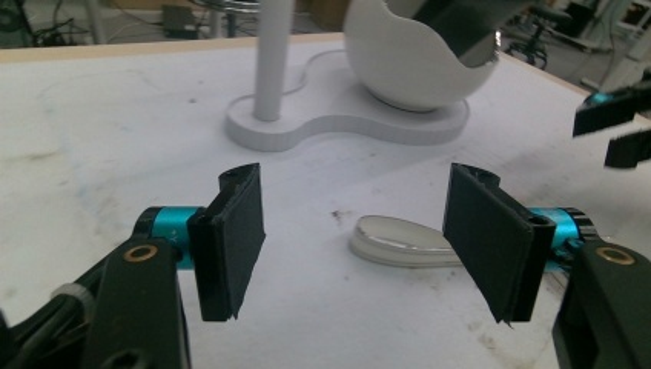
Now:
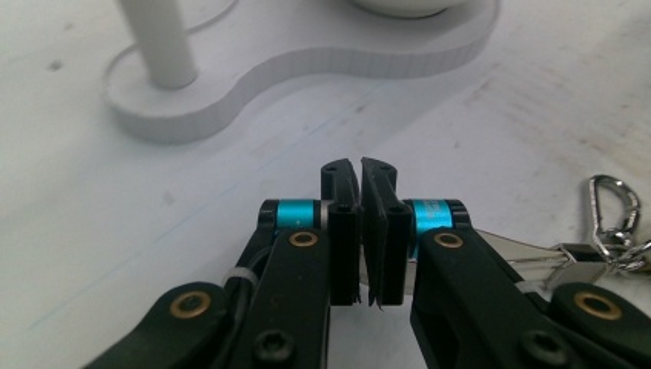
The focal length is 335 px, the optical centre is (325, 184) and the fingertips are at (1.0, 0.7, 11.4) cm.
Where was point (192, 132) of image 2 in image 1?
[272, 146]
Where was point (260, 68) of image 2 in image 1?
[316, 120]
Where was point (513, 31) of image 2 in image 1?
[479, 131]
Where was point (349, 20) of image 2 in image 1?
[372, 105]
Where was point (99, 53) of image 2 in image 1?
[217, 99]
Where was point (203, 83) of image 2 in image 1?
[282, 122]
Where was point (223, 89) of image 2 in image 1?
[294, 126]
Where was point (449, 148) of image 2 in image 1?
[426, 184]
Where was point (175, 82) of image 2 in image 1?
[268, 117]
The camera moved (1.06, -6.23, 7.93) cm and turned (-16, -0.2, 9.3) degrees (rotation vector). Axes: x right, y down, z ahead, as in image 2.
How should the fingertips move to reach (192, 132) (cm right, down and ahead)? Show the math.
Same point in image 1: (272, 146)
Lens distortion: small
Corrected for the turn = (272, 146) rotated by (16, 0.2, -9.3) degrees = (256, 56)
Disparity in y = 56 - 132 = -76 px
Pixels from centre = 56 - 184 = -128 px
Depth = (focal length * move down - pixels from centre * move ahead) / disparity = (335 * (-6.23) - (-128) * 7.93) / (-76) = (-2087.05 - (-1015.04)) / (-76) = -1072.01 / (-76) = 14.1 cm
Right of the camera = (x - centre x) * depth / focal length = (192 - 325) * 14.1 / 335 = -5.6 cm
Down from the camera = (y - centre y) * depth / focal length = (132 - 184) * 14.1 / 335 = -2.2 cm
From the fingertips = (right, down, depth) - fingertips = (-5.6, -2.2, 14.1) - (1.0, 0.7, 11.4) = (-6.6, -2.9, 2.7) cm
Would the fingertips close on that exact spot? no
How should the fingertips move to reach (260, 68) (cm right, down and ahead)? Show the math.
Same point in image 1: (316, 120)
Lens distortion: small
Corrected for the turn = (316, 120) rotated by (16, 0.2, -9.3) degrees = (297, 18)
Disparity in y = 18 - 68 = -50 px
Pixels from centre = 18 - 184 = -166 px
Depth = (focal length * move down - pixels from centre * move ahead) / disparity = (335 * (-6.23) - (-166) * 7.93) / (-50) = (-2087.05 - (-1316.38)) / (-50) = -770.67 / (-50) = 15.4 cm
Right of the camera = (x - centre x) * depth / focal length = (260 - 325) * 15.4 / 335 = -3.0 cm
Down from the camera = (y - centre y) * depth / focal length = (68 - 184) * 15.4 / 335 = -5.3 cm
From the fingertips = (right, down, depth) - fingertips = (-3.0, -5.3, 15.4) - (1.0, 0.7, 11.4) = (-4.0, -6.0, 4.0) cm
Would the fingertips close on that exact spot? no
